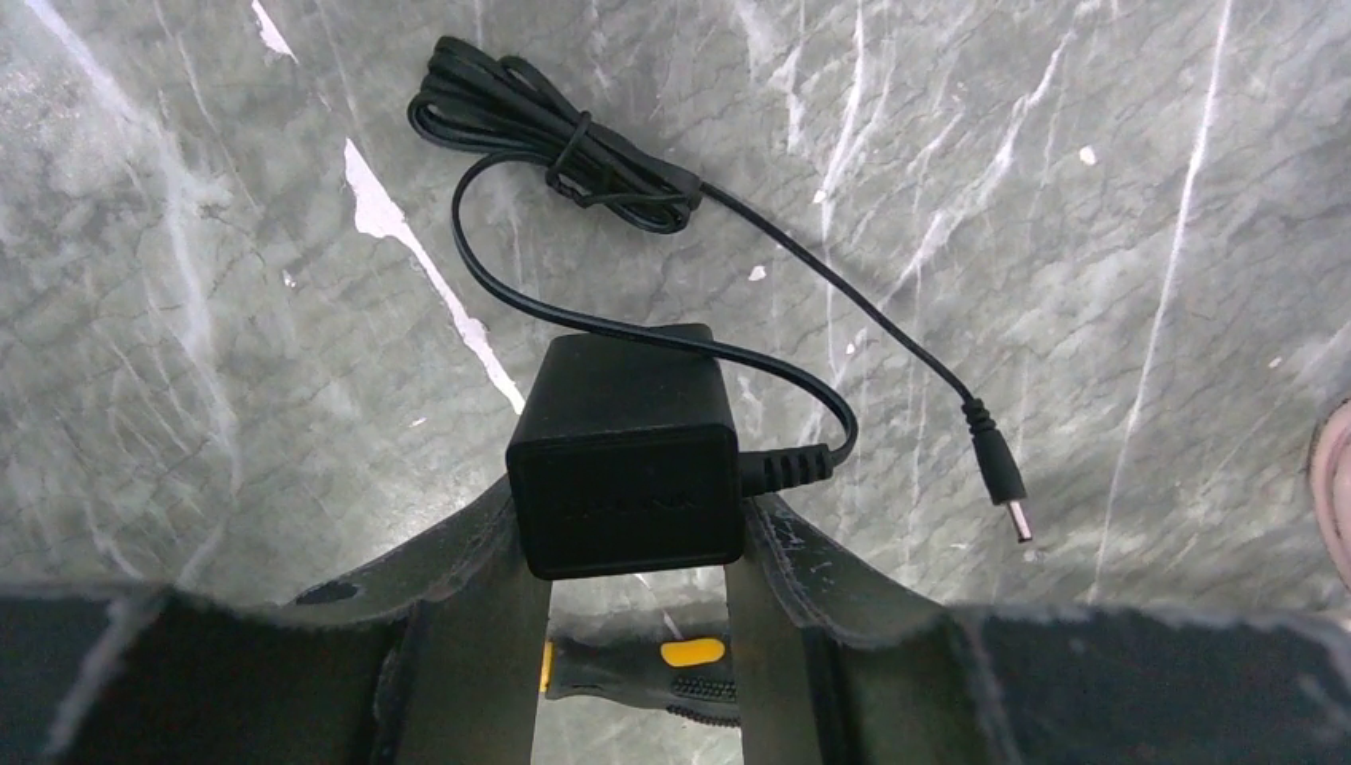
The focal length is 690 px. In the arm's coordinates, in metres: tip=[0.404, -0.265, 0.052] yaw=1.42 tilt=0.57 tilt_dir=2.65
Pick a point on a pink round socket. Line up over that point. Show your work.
Pink round socket: pixel (1329, 461)
Going straight down, the gripper lands at: (623, 405)
Error right in the picture ~ 0.248 m
Error up in the picture ~ -0.038 m
Picture right, in the arm's axes = (cos(yaw), sin(yaw)) = (cos(1.42), sin(1.42)) = (0.150, 0.989)
Picture up, in the arm's axes = (-sin(yaw), cos(yaw)) = (-0.989, 0.150)
Move = error right * picture right + error up * picture up = 0.248 * (0.150, 0.989) + (-0.038) * (-0.989, 0.150) = (0.075, 0.240) m
Target = tip + move = (0.404, -0.265) + (0.075, 0.240) = (0.479, -0.025) m
Distance to move = sqrt(0.075**2 + 0.240**2) = 0.251 m
Lined up already (within 0.02 m)? 0.251 >= 0.02, so no
